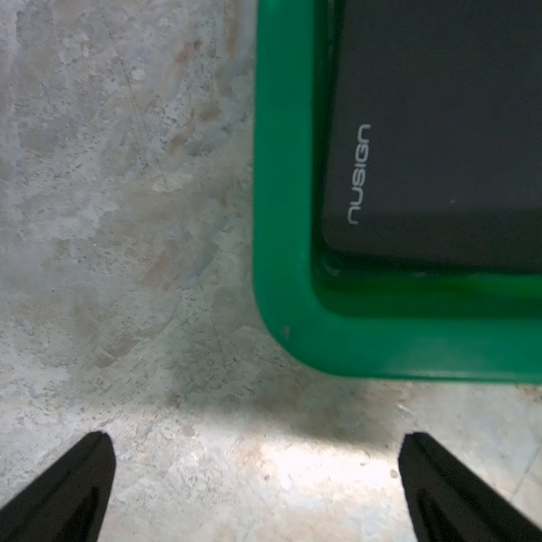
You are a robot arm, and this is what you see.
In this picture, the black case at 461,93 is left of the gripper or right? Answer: right
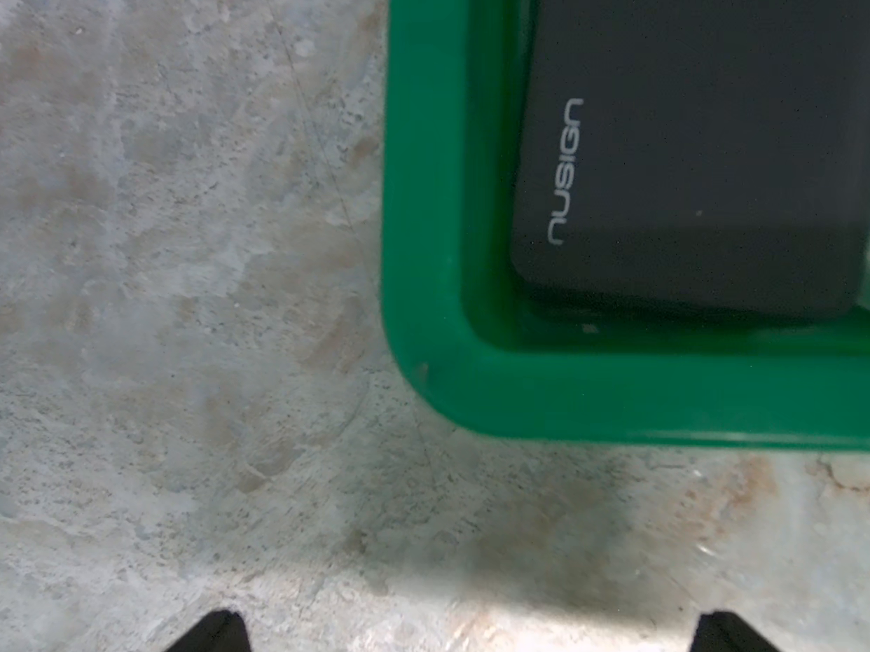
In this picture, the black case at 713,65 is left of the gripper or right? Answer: right
